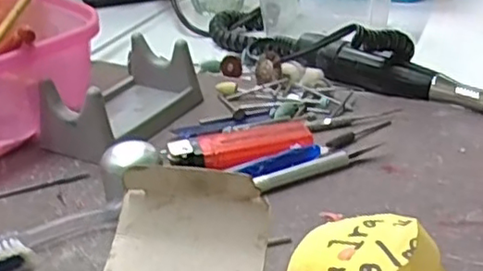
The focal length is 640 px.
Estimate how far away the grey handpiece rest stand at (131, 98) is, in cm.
39.5
